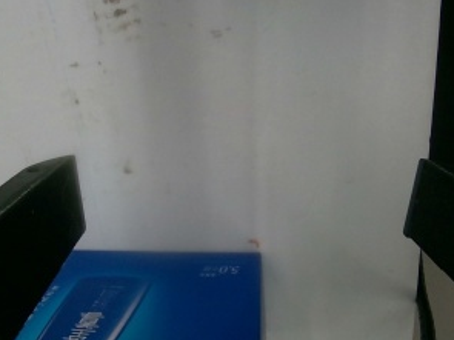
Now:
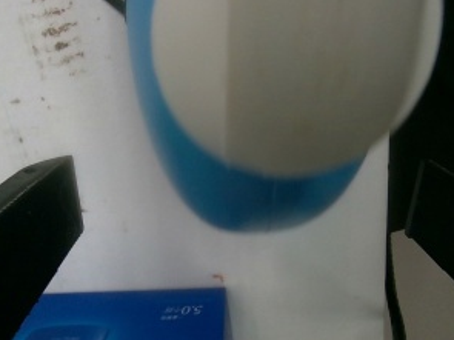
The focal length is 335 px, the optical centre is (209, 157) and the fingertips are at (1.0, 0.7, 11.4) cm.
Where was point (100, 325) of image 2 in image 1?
[143, 278]
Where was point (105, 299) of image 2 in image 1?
[144, 256]
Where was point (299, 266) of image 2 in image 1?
[333, 238]
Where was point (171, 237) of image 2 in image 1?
[211, 201]
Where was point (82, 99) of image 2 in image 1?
[135, 63]
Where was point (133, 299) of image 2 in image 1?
[171, 258]
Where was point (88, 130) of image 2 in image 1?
[139, 93]
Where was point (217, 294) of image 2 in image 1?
[253, 258]
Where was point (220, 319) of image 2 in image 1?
[256, 282]
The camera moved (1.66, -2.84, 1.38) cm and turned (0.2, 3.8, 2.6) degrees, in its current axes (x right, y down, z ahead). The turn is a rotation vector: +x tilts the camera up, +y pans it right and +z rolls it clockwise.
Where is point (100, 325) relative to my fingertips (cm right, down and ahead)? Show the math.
In image 1: (143, 278)
Lens distortion: small
Without the rotation = (143, 278) rotated by (-0.2, -3.8, -2.6) degrees = (125, 285)
Disparity in y = 285 - 325 = -40 px
Pixels from centre = 285 - 157 = 128 px
Depth = (focal length × move down - pixels from centre × move ahead) / disparity = (335 × (-2.84) - 128 × 1.38) / (-40) = (-951.4 - 176.64) / (-40) = -1128.04 / (-40) = 28.2 cm
Right of the camera ≈ -9.2 cm
Down from the camera ≈ 14.3 cm
From the fingertips = (right, down, depth) - fingertips = (-9.2, 14.3, 28.2) - (1.0, 0.7, 11.4) = (-10.2, 13.6, 16.8) cm
Would closing now pinch that exact spot? no
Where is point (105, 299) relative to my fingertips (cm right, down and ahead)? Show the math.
In image 1: (144, 256)
Lens distortion: small
Without the rotation = (144, 256) rotated by (-0.2, -3.8, -2.6) degrees = (125, 262)
Disparity in y = 262 - 299 = -37 px
Pixels from centre = 262 - 157 = 105 px
Depth = (focal length × move down - pixels from centre × move ahead) / disparity = (335 × (-2.84) - 105 × 1.38) / (-37) = (-951.4 - 144.9) / (-37) = -1096.3 / (-37) = 29.6 cm
Right of the camera = (x - centre x) × depth / focal length = (105 - 209) × 29.6 / 335 = -9.2 cm
Down from the camera = (y - centre y) × depth / focal length = (299 - 157) × 29.6 / 335 = 12.5 cm
From the fingertips = (right, down, depth) - fingertips = (-9.2, 12.5, 29.6) - (1.0, 0.7, 11.4) = (-10.2, 11.8, 18.2) cm
Would closing now pinch that exact spot? no
